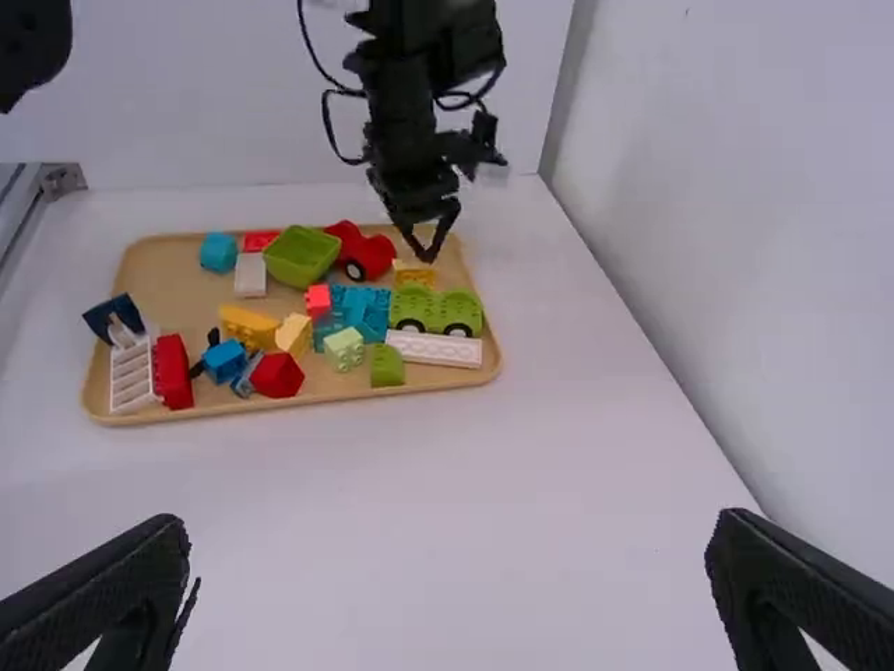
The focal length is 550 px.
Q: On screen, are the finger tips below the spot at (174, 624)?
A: No.
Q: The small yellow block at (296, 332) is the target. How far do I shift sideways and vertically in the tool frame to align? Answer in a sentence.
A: You'd move 14.4 cm to the left and 14.1 cm down.
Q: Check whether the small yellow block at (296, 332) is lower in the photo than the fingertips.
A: No.
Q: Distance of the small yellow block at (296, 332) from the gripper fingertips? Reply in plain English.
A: Distance from the fingertips to the small yellow block at (296, 332): 44.1 cm.
